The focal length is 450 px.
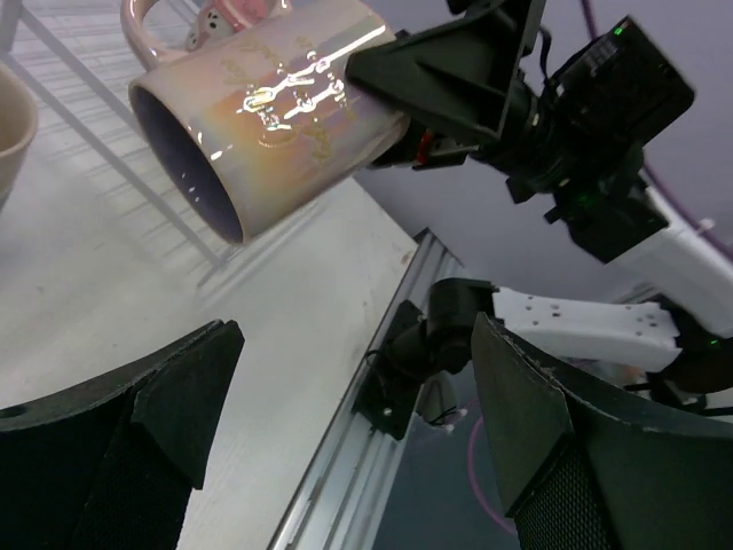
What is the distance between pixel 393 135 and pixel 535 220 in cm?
54.7

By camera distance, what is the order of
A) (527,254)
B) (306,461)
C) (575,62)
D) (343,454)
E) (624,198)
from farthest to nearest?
(527,254) → (343,454) → (306,461) → (624,198) → (575,62)

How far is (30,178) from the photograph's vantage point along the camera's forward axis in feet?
1.254

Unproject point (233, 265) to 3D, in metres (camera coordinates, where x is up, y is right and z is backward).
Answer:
(0.014, -0.152, -0.481)

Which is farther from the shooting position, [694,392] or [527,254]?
[527,254]

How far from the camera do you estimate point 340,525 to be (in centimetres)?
41.3

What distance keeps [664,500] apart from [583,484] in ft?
0.075

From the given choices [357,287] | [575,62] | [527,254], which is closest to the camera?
[575,62]

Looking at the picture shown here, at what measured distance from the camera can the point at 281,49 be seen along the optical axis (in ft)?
0.632

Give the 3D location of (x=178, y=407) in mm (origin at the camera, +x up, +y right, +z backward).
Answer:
(-33, -50, -113)

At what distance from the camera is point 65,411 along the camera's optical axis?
0.252 feet

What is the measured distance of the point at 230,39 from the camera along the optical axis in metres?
0.195

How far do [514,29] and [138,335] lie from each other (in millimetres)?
358

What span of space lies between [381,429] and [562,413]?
0.432 metres

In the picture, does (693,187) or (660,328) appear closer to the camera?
(660,328)

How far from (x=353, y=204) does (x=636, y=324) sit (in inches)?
16.34

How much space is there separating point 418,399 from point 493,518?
0.171 meters

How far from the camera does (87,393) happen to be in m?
0.089

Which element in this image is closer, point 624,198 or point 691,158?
point 624,198

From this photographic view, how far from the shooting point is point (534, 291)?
791 millimetres

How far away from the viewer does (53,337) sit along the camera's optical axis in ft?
1.098

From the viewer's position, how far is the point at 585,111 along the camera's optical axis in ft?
0.941

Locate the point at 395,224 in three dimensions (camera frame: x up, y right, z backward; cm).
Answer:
(9.1, 3.7, -74.9)
